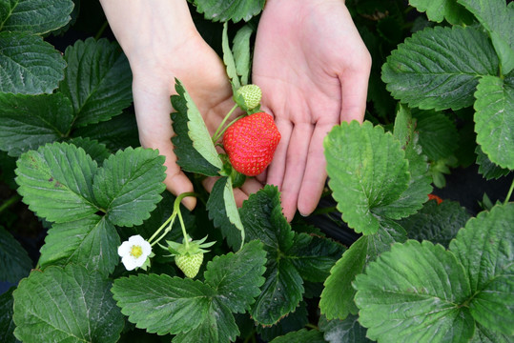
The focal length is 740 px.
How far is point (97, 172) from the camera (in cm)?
52.7
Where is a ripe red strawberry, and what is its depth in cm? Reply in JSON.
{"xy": [252, 143], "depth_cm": 53.9}
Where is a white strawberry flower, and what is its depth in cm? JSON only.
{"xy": [134, 252], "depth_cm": 51.0}
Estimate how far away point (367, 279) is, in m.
0.468
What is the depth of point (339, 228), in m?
0.626
